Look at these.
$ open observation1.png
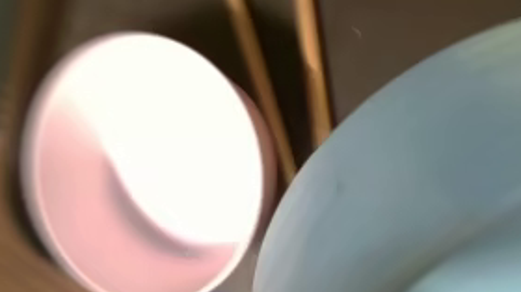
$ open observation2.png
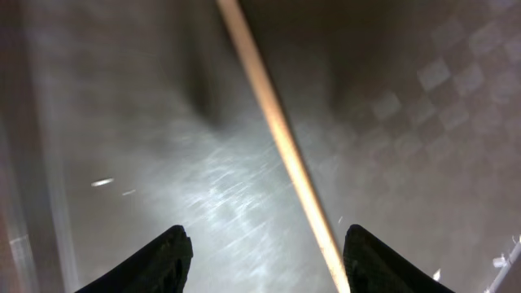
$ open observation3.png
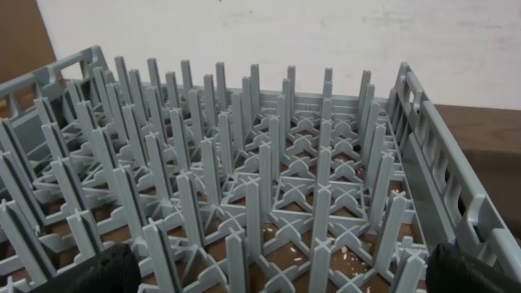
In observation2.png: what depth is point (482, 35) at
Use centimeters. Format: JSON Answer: {"estimate_cm": 11.6}
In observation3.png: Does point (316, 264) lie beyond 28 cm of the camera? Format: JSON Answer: {"estimate": false}
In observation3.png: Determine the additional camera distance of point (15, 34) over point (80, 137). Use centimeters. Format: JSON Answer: {"estimate_cm": 17.2}
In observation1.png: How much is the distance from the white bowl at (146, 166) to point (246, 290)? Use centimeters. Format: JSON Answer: {"estimate_cm": 8.1}
